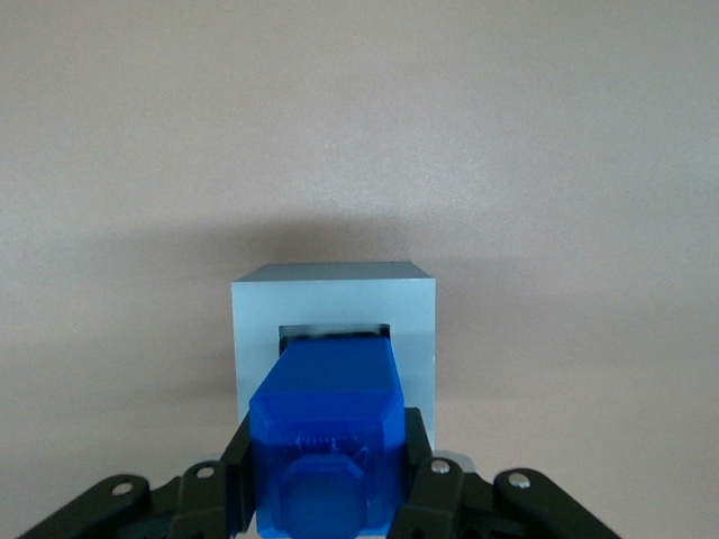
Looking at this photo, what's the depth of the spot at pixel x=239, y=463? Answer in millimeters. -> 113 millimeters
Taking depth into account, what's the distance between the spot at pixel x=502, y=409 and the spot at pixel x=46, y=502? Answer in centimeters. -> 30.5 centimeters
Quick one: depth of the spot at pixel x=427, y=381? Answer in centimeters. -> 19.7 centimeters
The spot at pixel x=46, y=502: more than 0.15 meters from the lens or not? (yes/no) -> Yes
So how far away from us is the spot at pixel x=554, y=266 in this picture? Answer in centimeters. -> 27.5 centimeters
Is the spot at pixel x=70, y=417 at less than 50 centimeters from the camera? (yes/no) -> Yes
